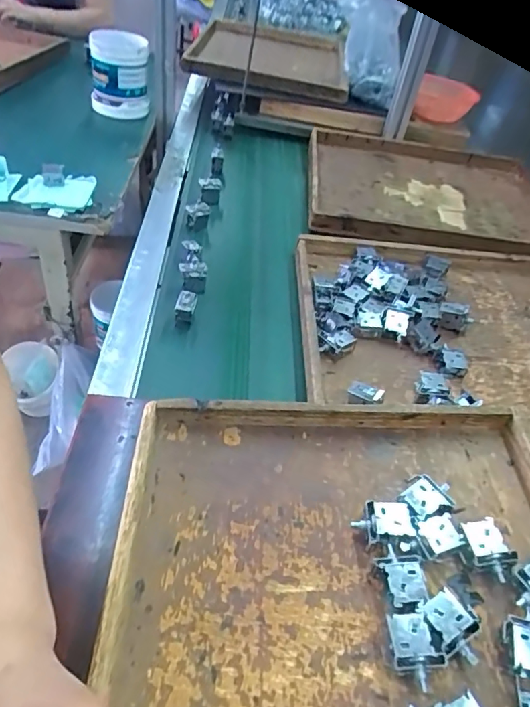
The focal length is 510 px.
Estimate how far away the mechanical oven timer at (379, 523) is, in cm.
45.9
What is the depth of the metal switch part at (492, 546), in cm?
44.1
